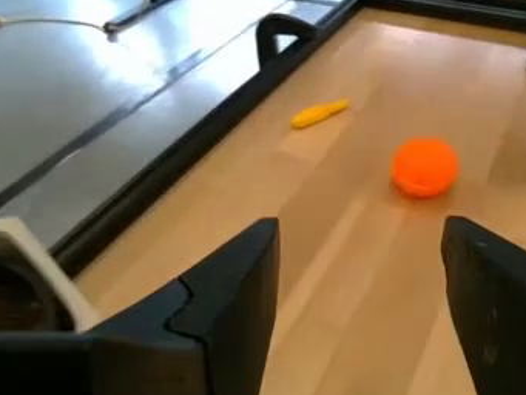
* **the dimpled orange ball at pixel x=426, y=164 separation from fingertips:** 29.8 centimetres
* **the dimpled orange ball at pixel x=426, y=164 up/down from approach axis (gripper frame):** down 8.6 centimetres
